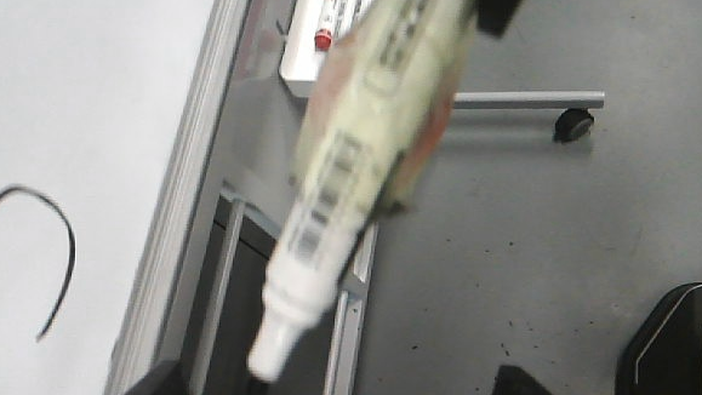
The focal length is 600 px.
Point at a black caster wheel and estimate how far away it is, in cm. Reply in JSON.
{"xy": [574, 121], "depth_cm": 108.6}
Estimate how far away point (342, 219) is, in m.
0.108
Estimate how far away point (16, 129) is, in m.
0.262
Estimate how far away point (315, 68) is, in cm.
48.3
